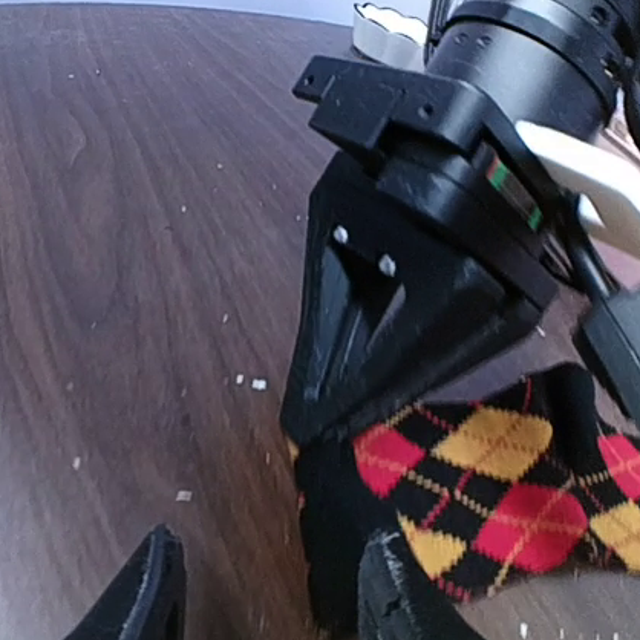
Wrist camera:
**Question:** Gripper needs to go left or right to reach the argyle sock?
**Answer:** right

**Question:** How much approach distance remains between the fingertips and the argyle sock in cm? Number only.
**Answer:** 5.7

